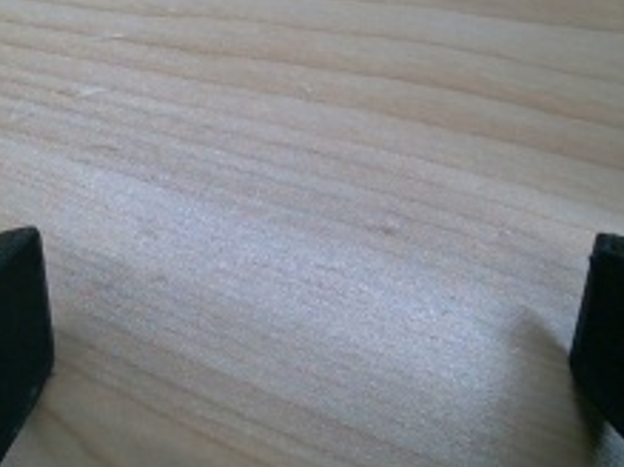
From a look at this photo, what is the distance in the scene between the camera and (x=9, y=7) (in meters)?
0.13

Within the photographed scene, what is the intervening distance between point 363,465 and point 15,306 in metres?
0.06

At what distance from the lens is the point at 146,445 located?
92 millimetres

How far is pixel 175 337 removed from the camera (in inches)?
3.93

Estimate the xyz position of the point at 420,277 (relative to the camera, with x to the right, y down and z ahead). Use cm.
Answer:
(1.8, 0.8, 10.8)

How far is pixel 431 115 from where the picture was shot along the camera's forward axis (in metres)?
0.12

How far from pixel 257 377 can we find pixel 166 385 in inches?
0.57

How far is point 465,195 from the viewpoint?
11.7 centimetres

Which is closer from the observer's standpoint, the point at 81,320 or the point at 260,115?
the point at 81,320

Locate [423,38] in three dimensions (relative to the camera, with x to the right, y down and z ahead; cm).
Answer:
(2.3, -4.1, 13.4)

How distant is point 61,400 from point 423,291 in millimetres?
62

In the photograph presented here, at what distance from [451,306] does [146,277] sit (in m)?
0.05

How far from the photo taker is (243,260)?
0.352 ft

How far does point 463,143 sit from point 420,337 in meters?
0.04

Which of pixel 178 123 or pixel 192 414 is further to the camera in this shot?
pixel 178 123

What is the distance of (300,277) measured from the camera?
0.11 metres

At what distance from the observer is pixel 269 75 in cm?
12.6

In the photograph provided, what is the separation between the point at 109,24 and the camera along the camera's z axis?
0.13 m

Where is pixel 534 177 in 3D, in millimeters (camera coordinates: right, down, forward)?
(41, -10, 120)
